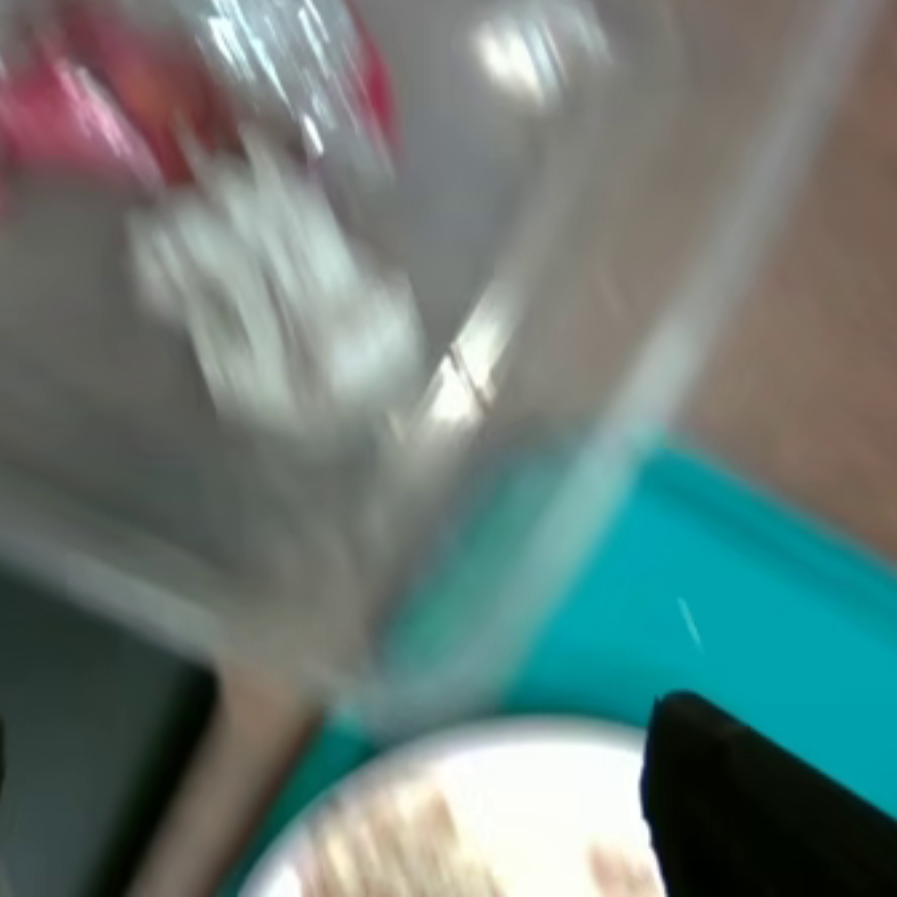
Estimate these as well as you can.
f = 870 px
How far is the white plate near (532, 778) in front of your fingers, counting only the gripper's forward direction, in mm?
about 115 mm

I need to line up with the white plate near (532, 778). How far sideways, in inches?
2.5 in to the right

